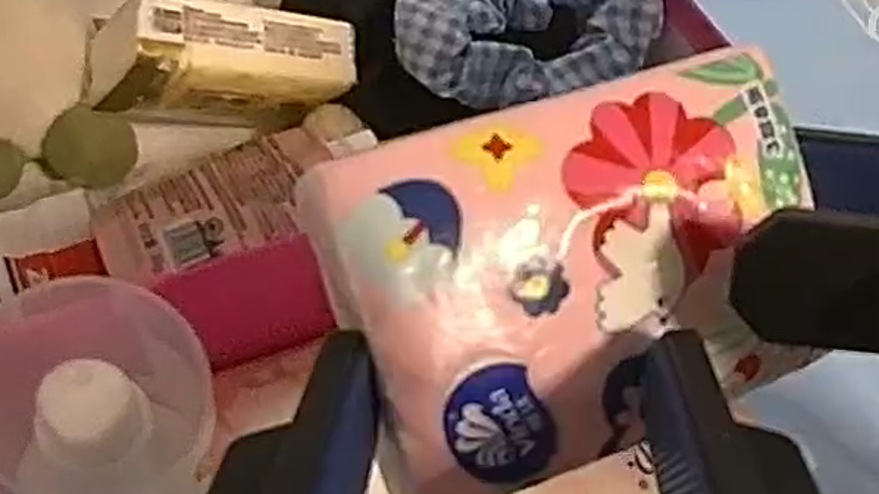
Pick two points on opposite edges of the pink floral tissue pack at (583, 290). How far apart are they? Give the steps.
Physical size ≈ 5.0 cm
Opposite edges: (523, 105), (633, 442)
Apparent size = √((633 − 523)² + (442 − 105)²) = 354 px
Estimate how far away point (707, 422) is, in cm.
9.5
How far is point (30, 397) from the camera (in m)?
0.124
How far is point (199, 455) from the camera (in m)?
0.129
